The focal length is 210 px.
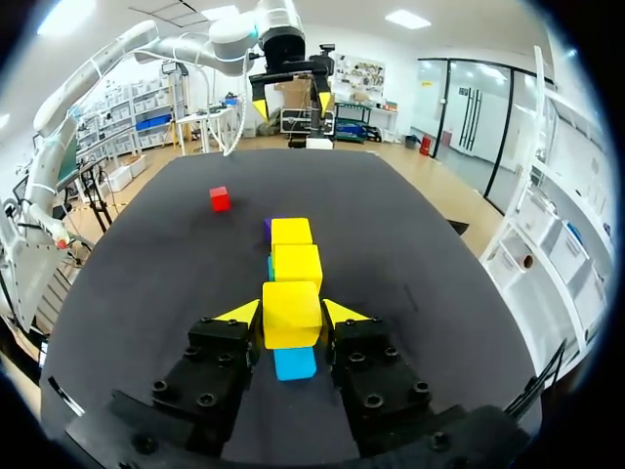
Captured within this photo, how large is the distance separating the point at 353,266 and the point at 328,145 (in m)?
2.332

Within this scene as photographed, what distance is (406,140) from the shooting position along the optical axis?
387.3cm

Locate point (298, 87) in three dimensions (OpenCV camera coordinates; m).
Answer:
(-0.010, -2.538, 3.125)

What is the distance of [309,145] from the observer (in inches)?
91.31

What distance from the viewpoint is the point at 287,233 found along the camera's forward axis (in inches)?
6.17

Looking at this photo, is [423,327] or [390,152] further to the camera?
[390,152]

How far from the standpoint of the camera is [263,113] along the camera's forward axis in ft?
0.934

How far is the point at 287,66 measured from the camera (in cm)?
27.9

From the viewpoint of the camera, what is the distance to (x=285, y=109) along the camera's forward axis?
10.769 ft

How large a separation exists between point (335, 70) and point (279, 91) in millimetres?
1296

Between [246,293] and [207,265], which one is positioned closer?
[246,293]

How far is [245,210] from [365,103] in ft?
14.961

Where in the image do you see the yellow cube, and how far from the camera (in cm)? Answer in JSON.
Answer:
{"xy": [291, 312], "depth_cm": 9.7}

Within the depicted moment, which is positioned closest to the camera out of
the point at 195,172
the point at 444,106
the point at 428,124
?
the point at 195,172

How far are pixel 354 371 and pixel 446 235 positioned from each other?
0.353 metres

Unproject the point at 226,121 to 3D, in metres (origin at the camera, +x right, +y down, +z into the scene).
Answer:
(-0.954, -1.386, 2.334)

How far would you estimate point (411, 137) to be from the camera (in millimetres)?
3824

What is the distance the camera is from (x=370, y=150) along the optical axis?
329.2cm
